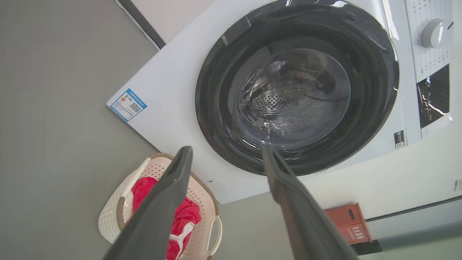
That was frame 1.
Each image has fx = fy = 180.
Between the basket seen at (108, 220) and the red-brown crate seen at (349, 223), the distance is 2.034 metres.
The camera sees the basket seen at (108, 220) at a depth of 0.388 metres.
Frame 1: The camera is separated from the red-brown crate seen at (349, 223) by 1.697 metres.
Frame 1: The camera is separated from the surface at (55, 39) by 0.556 metres.
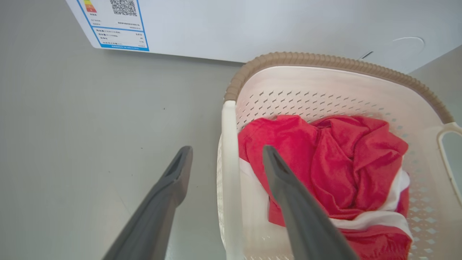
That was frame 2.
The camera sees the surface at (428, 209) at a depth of 0.216 metres.
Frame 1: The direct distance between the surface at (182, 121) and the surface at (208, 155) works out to 0.164 metres.
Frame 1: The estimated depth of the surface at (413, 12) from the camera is 0.350 metres.
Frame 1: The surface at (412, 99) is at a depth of 0.457 metres.
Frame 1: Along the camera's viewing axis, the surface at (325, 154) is 0.563 metres out.
